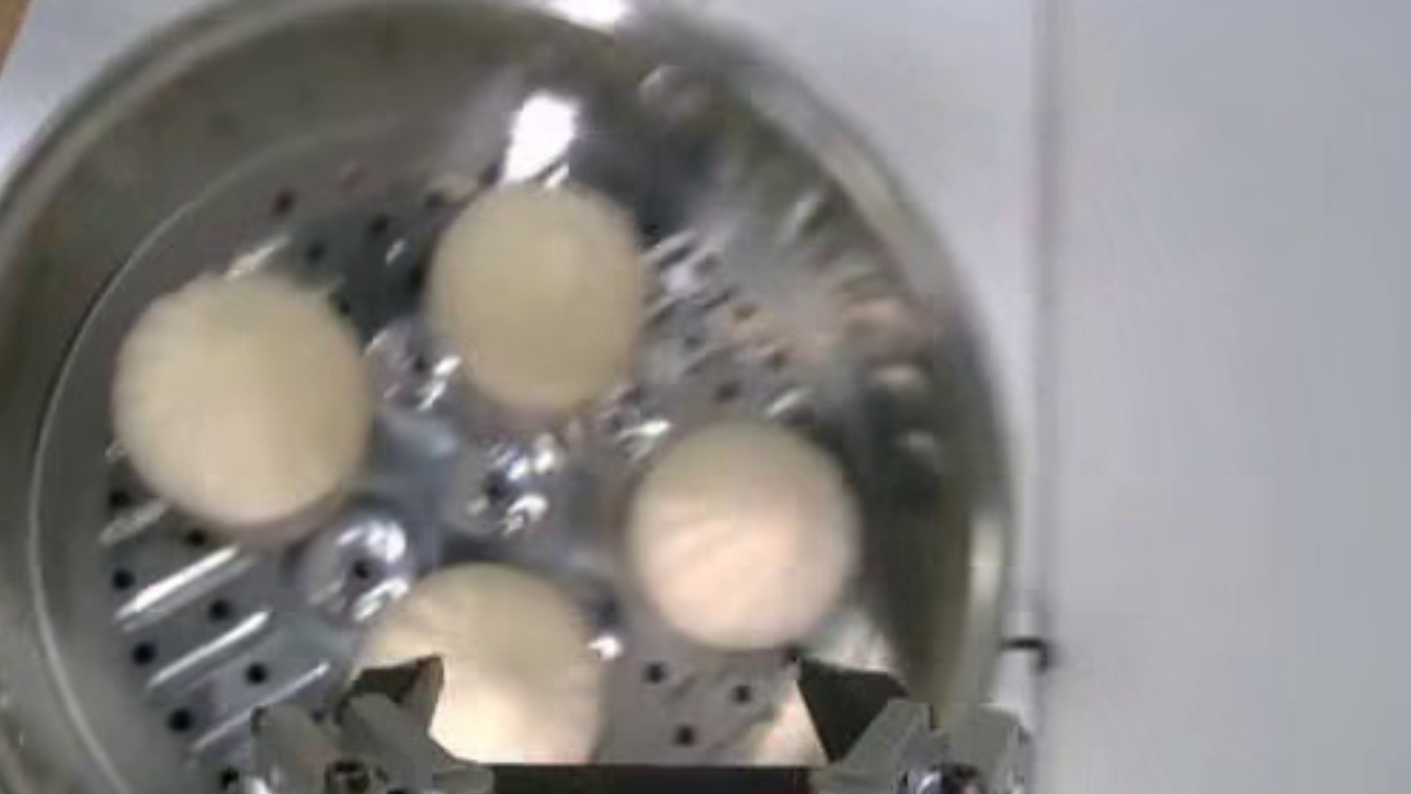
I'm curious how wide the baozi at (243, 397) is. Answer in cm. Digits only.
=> 7.5
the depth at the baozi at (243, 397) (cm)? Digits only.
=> 27.3
